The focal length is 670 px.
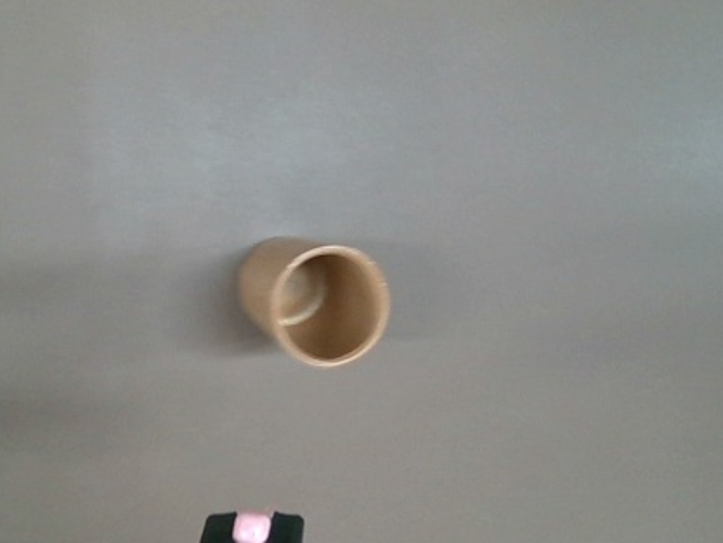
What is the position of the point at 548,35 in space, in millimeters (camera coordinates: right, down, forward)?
(159, -202, 603)

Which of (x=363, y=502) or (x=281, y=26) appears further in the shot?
(x=363, y=502)

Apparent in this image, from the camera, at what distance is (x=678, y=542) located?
0.71 m

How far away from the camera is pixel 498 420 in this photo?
0.63m

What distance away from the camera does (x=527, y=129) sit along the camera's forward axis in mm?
606

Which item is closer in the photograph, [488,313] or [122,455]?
[122,455]

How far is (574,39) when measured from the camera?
61.1 cm

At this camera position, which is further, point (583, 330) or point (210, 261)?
point (583, 330)

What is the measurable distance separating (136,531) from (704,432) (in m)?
0.57

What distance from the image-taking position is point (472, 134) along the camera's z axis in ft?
1.94

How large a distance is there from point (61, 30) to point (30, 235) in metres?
0.15

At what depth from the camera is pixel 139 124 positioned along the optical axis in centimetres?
50.2

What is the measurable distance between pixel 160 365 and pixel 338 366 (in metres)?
0.15

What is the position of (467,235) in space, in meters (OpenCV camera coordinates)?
(0.091, -0.031, 0.599)

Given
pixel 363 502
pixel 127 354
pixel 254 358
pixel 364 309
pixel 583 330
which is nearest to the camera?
pixel 364 309

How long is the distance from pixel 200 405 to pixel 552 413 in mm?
331

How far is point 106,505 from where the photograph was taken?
1.710ft

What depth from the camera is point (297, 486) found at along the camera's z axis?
1.879 feet

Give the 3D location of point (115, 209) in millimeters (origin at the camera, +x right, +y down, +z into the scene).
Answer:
(-189, -48, 502)

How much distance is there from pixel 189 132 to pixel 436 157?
20.6 centimetres

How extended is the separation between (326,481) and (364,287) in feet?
0.68

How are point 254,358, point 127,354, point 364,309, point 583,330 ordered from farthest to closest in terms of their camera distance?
point 583,330
point 254,358
point 127,354
point 364,309

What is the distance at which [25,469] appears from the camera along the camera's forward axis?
1.635 ft
